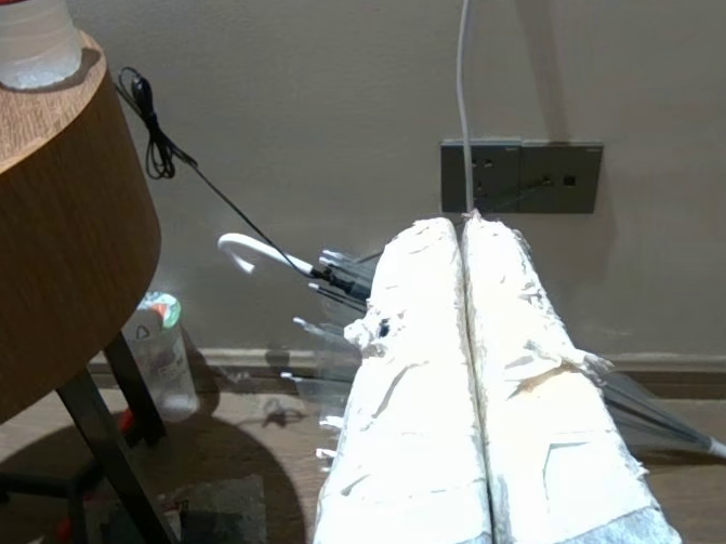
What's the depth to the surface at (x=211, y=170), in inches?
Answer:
Approx. 32.7 in
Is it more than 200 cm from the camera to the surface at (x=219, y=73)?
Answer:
No
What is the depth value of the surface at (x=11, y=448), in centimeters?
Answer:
Approx. 101.4 cm
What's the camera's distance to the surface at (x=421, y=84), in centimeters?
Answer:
Approx. 73.3 cm
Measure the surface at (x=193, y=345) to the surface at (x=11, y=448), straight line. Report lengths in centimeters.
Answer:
Approx. 29.4 cm
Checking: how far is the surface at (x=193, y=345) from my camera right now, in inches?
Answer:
Approx. 40.7 in
